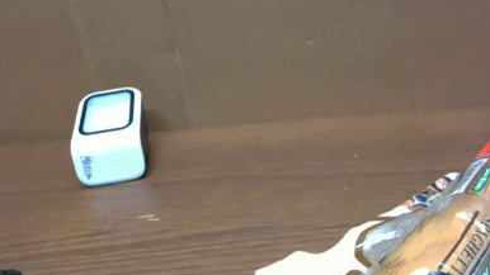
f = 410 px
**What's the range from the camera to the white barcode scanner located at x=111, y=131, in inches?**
Approx. 20.9 inches.

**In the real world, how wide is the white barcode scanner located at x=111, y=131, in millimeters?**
Approx. 95 millimeters.

